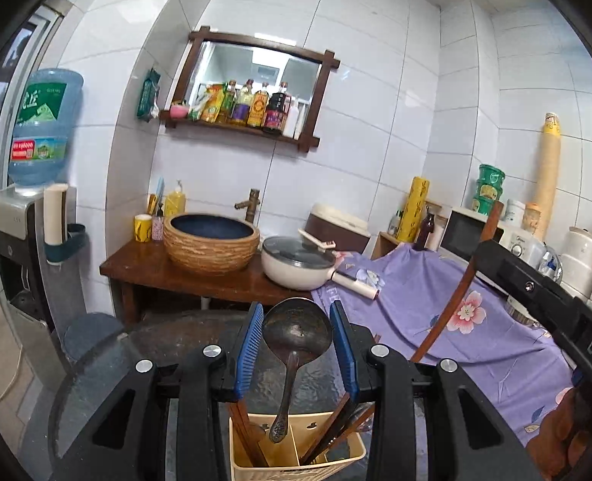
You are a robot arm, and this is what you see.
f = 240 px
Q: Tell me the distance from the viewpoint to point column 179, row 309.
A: 897 millimeters
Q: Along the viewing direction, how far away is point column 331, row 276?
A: 828 millimeters
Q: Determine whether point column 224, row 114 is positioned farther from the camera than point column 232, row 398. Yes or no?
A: yes
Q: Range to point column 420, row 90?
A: 1083 millimeters
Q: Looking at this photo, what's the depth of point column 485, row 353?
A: 488 millimeters
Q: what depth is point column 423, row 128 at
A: 1168 millimeters
